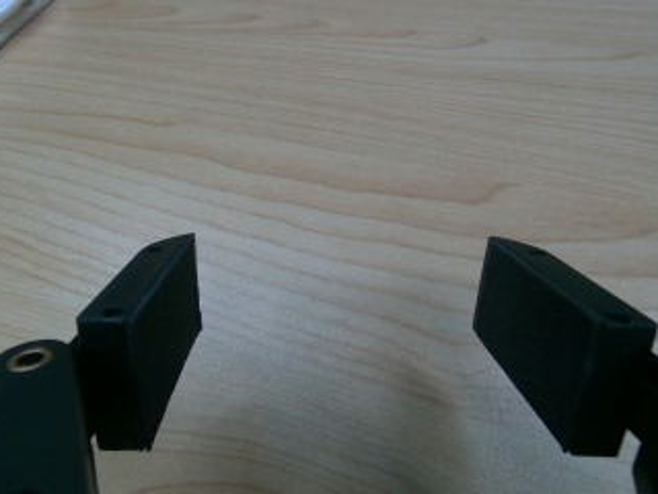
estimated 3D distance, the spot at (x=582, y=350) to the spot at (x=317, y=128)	0.134 m
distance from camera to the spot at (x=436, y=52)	0.213 m
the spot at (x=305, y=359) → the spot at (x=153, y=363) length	0.056 m
